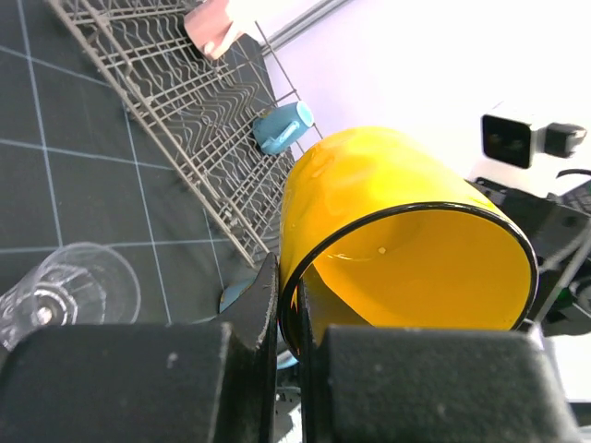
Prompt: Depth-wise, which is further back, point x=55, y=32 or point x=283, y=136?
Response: Point x=283, y=136

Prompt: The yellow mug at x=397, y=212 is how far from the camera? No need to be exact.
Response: Around 104 millimetres

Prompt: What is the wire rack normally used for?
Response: Holding or drying dishes

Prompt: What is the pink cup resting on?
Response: The metal wire rack

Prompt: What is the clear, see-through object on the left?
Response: It is a clear drinking glass lying on its side.

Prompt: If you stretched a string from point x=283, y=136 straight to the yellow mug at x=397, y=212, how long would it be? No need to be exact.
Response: Around 615 millimetres

